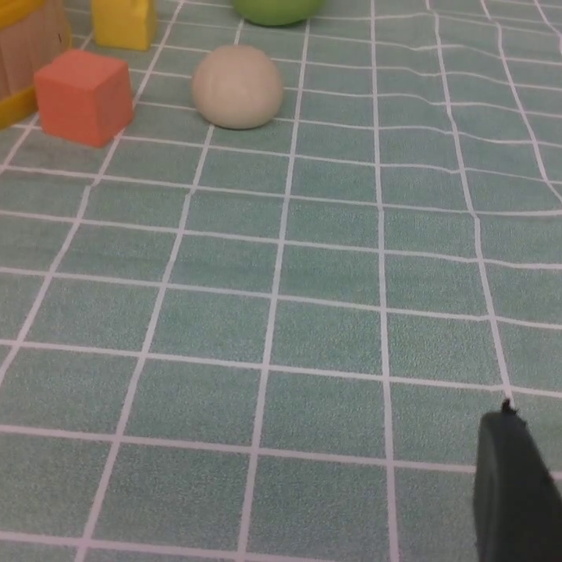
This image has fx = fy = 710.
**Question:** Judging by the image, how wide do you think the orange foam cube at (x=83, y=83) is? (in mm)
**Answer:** 53

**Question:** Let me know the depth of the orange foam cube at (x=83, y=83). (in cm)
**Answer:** 37.7

